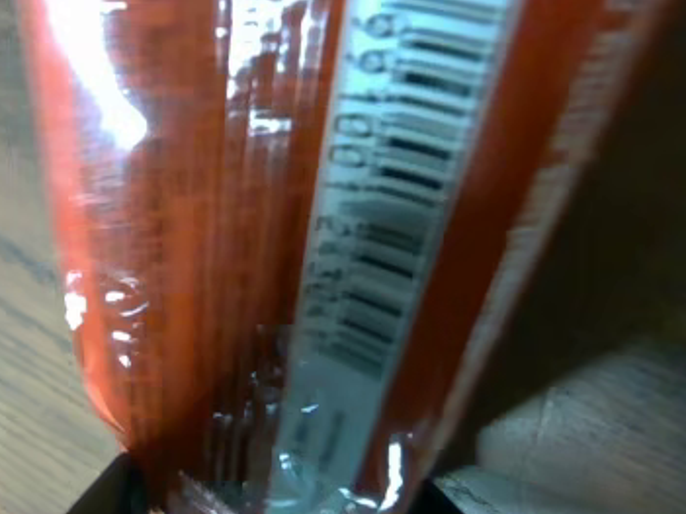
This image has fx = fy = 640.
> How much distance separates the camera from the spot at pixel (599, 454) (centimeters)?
8.1 centimeters
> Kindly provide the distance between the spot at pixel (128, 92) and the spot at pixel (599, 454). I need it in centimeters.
6.8 centimeters
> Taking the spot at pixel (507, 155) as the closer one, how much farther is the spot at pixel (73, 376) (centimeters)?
5.9 centimeters
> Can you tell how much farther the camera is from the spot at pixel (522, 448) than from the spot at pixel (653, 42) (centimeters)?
2.7 centimeters
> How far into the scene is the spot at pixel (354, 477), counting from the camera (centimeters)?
7.4 centimeters
